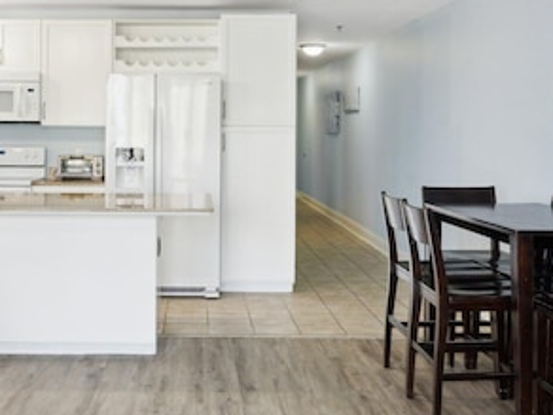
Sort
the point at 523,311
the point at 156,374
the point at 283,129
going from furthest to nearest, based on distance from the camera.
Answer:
the point at 283,129, the point at 156,374, the point at 523,311

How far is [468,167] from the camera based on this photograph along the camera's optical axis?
4.94 meters

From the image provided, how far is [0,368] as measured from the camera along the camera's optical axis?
3403 mm

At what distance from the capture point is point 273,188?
5208 millimetres

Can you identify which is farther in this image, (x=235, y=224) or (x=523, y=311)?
(x=235, y=224)

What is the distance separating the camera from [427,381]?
3.58 metres

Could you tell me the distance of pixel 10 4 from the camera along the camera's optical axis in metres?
5.09

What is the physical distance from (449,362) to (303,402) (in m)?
1.11

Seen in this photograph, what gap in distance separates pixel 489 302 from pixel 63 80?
11.8ft

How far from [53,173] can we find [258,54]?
6.50 feet

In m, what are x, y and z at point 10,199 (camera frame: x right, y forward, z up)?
(-1.53, 3.66, 0.04)

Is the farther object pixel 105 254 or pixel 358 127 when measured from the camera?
pixel 358 127

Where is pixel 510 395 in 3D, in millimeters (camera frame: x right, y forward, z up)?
(1078, 3438, -867)

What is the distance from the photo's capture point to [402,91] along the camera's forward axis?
6374 millimetres

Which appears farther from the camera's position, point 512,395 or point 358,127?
point 358,127

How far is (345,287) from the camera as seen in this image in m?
5.57

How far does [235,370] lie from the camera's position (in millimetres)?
3562

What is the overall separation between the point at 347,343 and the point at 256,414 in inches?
46.1

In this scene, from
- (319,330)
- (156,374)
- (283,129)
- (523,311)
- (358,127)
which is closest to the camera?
(523,311)

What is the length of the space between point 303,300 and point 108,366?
1922 mm

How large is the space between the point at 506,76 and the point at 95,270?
279cm

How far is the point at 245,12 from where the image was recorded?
5.18 meters

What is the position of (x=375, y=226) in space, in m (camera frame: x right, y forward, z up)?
(1.03, 7.37, -0.18)
